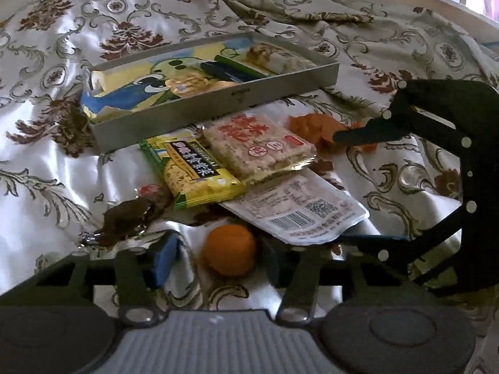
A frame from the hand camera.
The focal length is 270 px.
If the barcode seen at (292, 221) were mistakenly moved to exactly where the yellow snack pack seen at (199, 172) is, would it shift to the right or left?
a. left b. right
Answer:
a
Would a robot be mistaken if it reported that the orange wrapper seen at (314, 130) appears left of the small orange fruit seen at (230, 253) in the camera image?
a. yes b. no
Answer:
a
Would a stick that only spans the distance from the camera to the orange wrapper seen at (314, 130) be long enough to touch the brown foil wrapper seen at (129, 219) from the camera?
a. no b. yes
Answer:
b
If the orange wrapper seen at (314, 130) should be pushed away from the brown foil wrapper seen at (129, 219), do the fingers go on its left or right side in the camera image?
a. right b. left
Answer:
b
